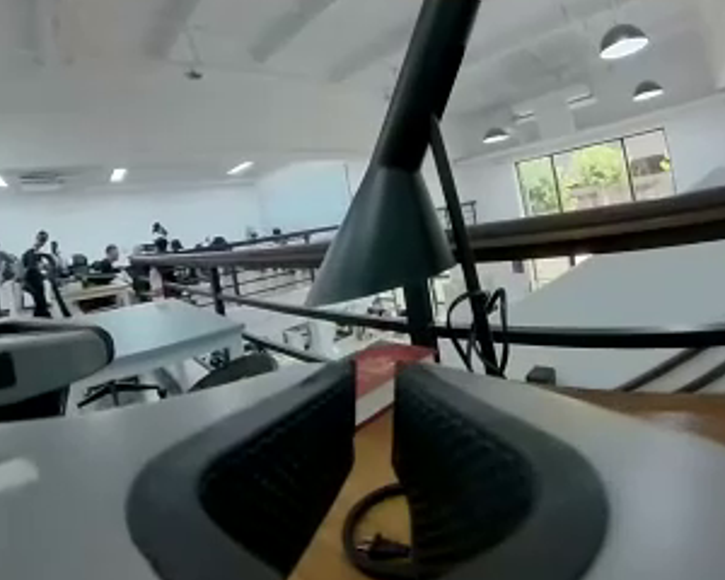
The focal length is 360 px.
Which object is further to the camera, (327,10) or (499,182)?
(499,182)

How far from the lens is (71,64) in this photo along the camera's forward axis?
350.2cm

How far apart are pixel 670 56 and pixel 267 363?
7131 mm

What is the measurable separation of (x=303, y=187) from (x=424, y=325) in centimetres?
535.2

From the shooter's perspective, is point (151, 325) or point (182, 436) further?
point (151, 325)

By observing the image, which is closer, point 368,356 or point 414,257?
point 414,257

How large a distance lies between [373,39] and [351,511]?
5.786 metres

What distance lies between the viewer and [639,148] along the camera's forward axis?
4915 millimetres

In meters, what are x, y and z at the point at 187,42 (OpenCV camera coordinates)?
(-2.426, -3.155, 3.854)

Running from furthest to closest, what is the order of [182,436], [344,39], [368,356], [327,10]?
[344,39] → [327,10] → [368,356] → [182,436]

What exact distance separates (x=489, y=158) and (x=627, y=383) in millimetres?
5244

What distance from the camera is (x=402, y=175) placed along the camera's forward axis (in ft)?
1.009

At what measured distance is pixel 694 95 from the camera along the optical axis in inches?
159.76

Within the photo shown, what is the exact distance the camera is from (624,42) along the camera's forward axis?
8.351ft

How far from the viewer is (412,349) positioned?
2.849 ft

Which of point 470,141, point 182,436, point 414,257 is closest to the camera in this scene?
point 182,436

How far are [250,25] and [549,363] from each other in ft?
16.385

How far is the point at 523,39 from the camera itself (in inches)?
171.54

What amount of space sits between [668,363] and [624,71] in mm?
5552

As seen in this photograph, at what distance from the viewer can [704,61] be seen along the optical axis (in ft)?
12.175

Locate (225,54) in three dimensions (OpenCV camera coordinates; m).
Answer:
(-2.100, -3.368, 4.463)

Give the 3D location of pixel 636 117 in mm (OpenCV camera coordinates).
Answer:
(4696, -2657, 4759)

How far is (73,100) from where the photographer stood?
377.3 centimetres
